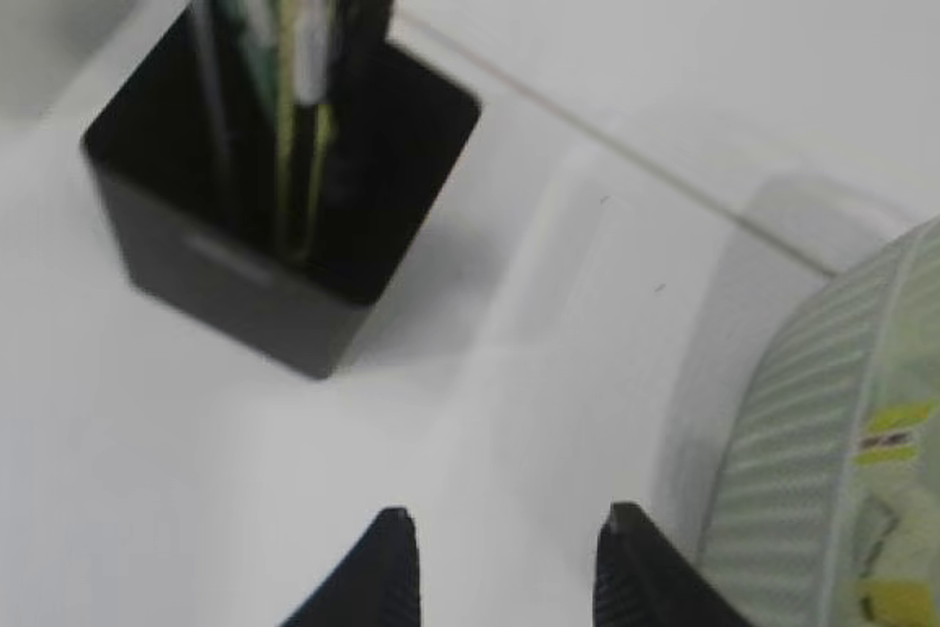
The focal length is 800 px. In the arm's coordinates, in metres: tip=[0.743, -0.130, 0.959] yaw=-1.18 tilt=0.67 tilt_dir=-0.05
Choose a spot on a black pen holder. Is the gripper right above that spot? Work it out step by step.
Black pen holder: at (195, 249)
Where the gripper would land: (339, 513)
Gap right in the image ~ -0.048 m
Gap up in the image ~ 0.067 m
Image right, in the arm's axes = (cos(yaw), sin(yaw)) = (cos(-1.18), sin(-1.18)) = (0.381, -0.925)
Image up, in the arm's axes = (-sin(yaw), cos(yaw)) = (0.925, 0.381)
Move = gap right * image right + gap up * image up = -0.048 * (0.381, -0.925) + 0.067 * (0.925, 0.381) = (0.044, 0.070) m
Target = tip + move = (0.743, -0.130) + (0.044, 0.070) = (0.787, -0.060) m
Distance to move = sqrt(0.044**2 + 0.070**2) = 0.083 m
Lined up (within 0.02 m)? 0.083 >= 0.02, so no
